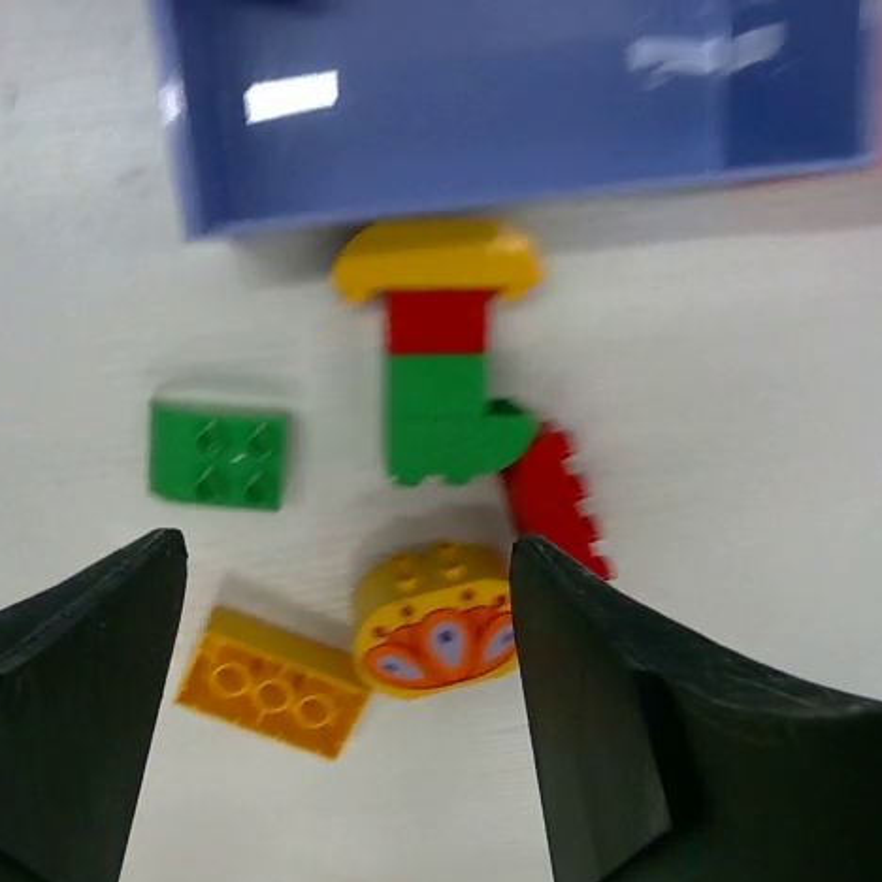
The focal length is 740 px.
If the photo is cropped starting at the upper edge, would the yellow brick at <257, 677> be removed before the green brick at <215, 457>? no
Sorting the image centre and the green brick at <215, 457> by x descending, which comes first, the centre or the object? the centre
